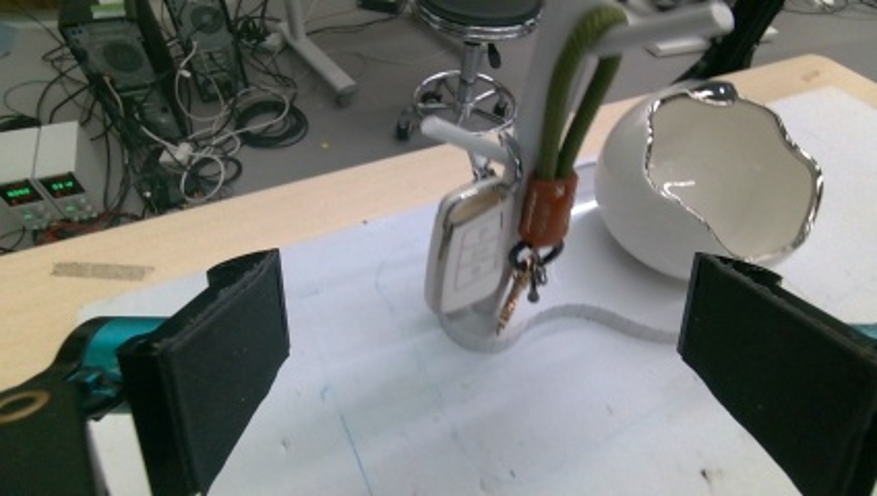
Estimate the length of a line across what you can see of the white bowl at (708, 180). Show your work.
Real size ≈ 13.8 cm
Edge pixels: (627, 249), (780, 123)
Size in the image = √((780 − 627)² + (249 − 123)²) = 198 px
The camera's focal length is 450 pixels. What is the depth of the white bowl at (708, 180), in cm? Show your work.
Depth = focal length × real size / size in the image = 450 × 13.8 / 198 = 31.4 cm
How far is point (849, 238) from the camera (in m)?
0.373
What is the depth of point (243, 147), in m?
1.361
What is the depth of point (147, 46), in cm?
117.8
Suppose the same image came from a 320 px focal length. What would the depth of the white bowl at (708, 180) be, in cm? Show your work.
Depth = focal length × real size / size in the image = 320 × 13.8 / 198 = 22.3 cm
